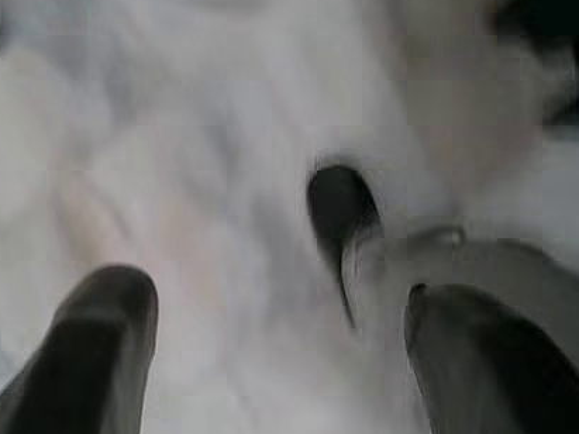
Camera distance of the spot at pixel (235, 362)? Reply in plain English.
The range from the camera to the spot at pixel (235, 362) is 636 mm.
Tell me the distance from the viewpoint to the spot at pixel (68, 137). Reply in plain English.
The distance from the camera to the spot at pixel (68, 137) is 632 mm.
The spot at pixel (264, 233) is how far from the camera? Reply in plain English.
The z-distance from the camera to the spot at pixel (264, 233) is 634 mm.
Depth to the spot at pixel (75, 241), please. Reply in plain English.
The camera sees the spot at pixel (75, 241) at a depth of 635 mm.
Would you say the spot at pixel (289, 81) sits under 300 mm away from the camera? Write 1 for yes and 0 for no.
0
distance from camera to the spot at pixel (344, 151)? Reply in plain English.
Relative to the camera, the spot at pixel (344, 151) sits at a depth of 631 mm.
